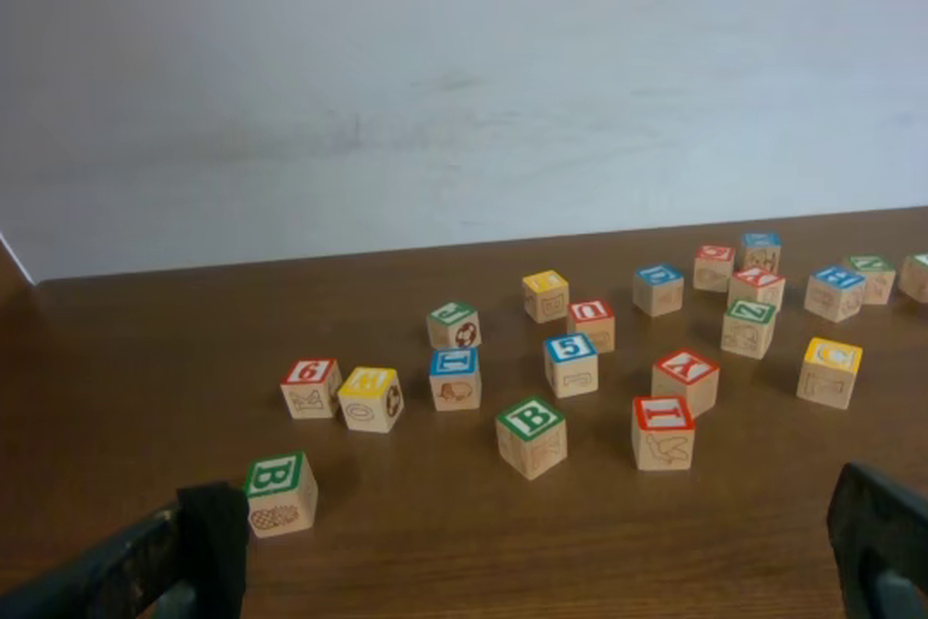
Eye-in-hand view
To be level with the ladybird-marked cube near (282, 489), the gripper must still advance 14.9 centimeters.
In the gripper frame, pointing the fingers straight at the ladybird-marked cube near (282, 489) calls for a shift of 12.5 centimeters to the left and 13.9 centimeters down.
